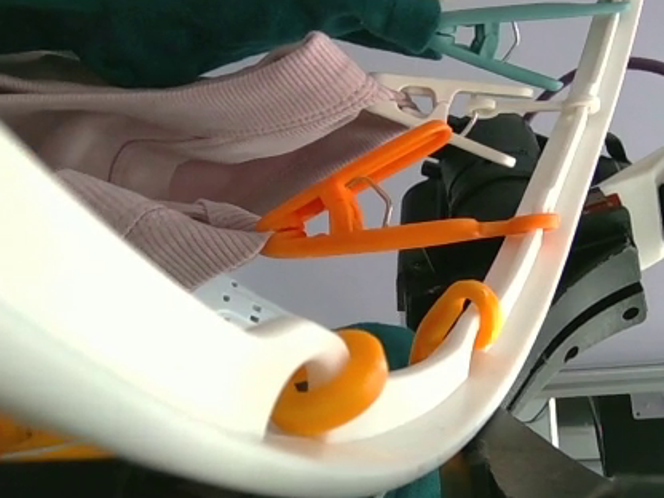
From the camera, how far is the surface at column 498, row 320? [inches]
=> 4.7
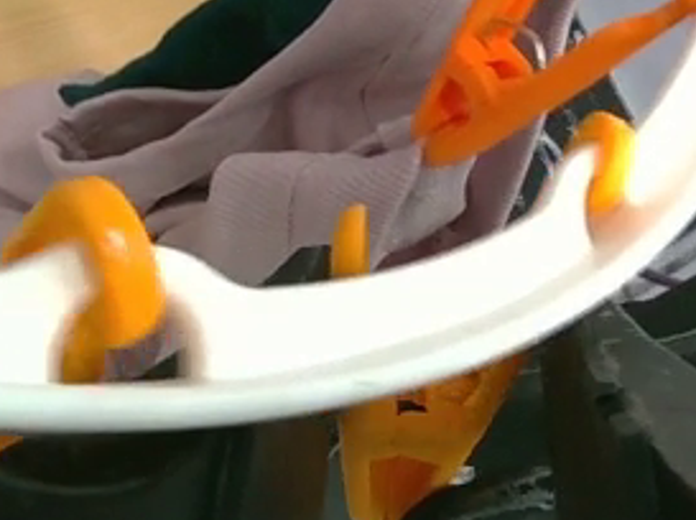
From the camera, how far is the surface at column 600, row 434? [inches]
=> 3.8
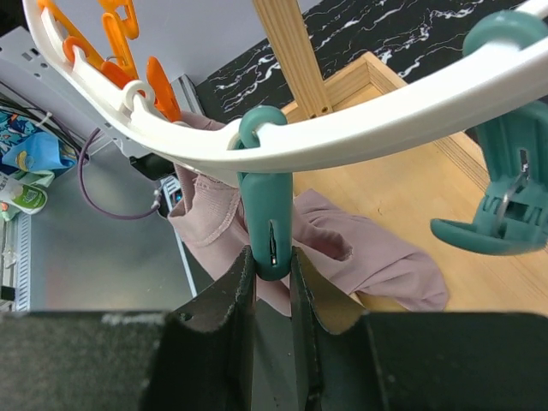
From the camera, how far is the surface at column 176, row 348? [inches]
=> 1.5
